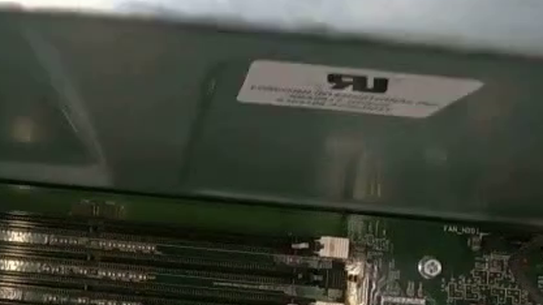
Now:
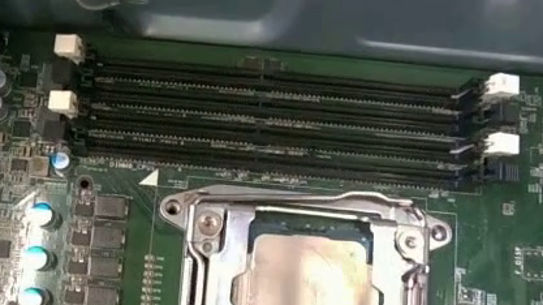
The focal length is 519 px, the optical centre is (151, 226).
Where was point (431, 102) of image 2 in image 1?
[270, 251]
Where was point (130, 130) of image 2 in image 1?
out of view
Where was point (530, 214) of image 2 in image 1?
out of view
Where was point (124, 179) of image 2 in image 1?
out of view
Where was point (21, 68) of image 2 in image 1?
out of view
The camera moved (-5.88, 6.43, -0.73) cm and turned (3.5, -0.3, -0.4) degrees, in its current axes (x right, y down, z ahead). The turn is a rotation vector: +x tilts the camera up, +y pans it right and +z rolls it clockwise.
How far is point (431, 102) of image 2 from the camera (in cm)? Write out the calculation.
In image 1: (270, 251)
Lens distortion: small
With the camera's turn undone = (270, 251) rotated by (-3.5, 0.3, 0.4) degrees = (273, 284)
Disparity in y = 284 - 102 = 182 px
Pixels from centre = 284 - 226 = 58 px
Depth = (focal length * move down - pixels from centre * move ahead) / disparity = (519 * 6.43 - 58 * (-0.73)) / 182 = (3337.17 - (-42.34)) / 182 = 3379.51 / 182 = 18.6 cm
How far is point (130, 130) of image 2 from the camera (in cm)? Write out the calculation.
In image 1: out of view, so can't triangulate
Depth ~ 18.5 cm
